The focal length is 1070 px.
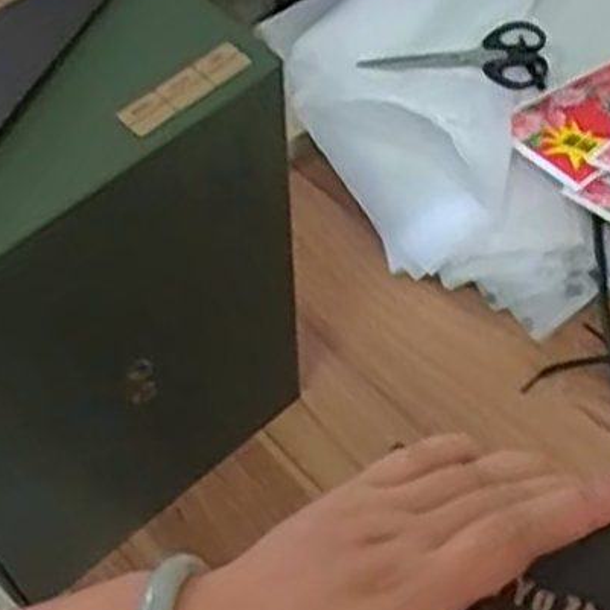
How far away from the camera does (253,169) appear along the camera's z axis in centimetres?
58.5

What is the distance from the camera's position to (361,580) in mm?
328

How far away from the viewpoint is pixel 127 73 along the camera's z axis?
0.54 metres

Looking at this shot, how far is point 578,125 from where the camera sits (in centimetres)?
86.1

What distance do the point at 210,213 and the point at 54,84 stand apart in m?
0.10

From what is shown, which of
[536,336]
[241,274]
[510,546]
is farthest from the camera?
[536,336]

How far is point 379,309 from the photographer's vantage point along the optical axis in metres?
0.86

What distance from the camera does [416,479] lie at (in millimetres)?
363

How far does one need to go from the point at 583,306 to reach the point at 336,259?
0.21m

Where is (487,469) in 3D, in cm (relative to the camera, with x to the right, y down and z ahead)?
(6.3, 5.7, 36.4)

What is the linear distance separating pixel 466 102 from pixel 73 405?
1.507 feet

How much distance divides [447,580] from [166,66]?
12.61 inches

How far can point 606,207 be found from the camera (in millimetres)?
814

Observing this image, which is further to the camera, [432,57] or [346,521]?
[432,57]

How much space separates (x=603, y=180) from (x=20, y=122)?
18.38 inches

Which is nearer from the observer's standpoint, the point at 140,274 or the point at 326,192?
the point at 140,274

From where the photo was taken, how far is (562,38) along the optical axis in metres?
0.96

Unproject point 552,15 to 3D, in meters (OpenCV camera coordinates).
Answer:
(0.218, -0.251, 0.976)

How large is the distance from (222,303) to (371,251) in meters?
0.28

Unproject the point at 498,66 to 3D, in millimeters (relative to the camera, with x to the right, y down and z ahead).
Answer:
(162, -198, 927)

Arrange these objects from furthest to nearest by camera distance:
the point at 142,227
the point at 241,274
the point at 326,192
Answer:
the point at 326,192
the point at 241,274
the point at 142,227

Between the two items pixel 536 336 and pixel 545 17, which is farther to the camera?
pixel 545 17

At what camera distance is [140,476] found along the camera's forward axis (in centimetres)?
68.2
